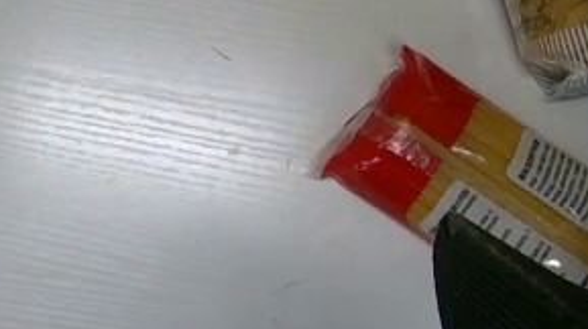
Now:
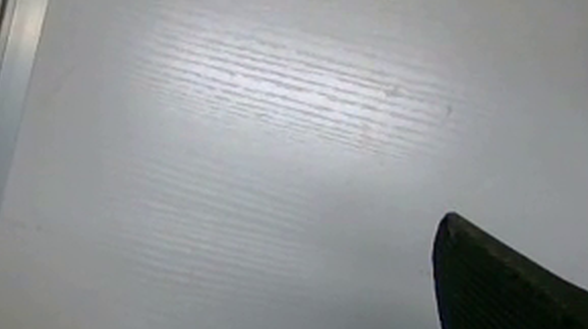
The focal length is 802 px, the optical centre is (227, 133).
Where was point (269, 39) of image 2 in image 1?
[114, 106]
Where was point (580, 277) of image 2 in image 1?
[417, 310]
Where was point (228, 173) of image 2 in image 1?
[82, 239]
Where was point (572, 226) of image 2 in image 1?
[406, 263]
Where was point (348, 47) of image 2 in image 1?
[190, 109]
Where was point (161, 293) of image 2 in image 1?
out of view
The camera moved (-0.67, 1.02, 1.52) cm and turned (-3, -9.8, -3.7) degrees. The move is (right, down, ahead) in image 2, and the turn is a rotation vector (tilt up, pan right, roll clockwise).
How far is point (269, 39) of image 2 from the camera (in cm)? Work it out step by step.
Same point in image 1: (114, 106)
Lens distortion: small
Without the rotation = (114, 106) rotated by (3, 9.8, 3.7) degrees = (255, 61)
Shift in y = 61 - 39 = 22 px
Pixels from centre = 61 - 133 = -72 px
Depth = (focal length * move down - pixels from centre * move ahead) / shift = (802 * 1.02 - (-72) * 1.52) / 22 = (818.04 - (-109.44)) / 22 = 927.48 / 22 = 42.2 cm
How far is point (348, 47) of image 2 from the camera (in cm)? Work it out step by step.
Same point in image 1: (190, 109)
Lens distortion: small
Without the rotation = (190, 109) rotated by (3, 9.8, 3.7) degrees = (331, 69)
Shift in y = 69 - 47 = 22 px
Pixels from centre = 69 - 133 = -64 px
Depth = (focal length * move down - pixels from centre * move ahead) / shift = (802 * 1.02 - (-64) * 1.52) / 22 = (818.04 - (-97.28)) / 22 = 915.32 / 22 = 41.6 cm
